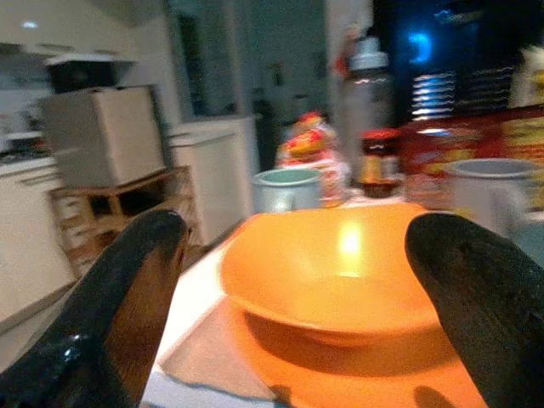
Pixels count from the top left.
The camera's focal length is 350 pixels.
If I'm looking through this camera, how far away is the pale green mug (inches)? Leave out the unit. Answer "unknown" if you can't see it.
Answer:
15.5
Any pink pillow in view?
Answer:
No
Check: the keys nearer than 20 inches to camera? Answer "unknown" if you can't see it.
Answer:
unknown
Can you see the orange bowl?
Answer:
Yes
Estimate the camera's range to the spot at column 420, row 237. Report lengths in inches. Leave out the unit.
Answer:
3.7
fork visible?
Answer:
No
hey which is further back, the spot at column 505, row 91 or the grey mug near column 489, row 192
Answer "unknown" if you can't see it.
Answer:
spot at column 505, row 91
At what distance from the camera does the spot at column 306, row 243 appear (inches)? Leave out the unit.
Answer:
12.4
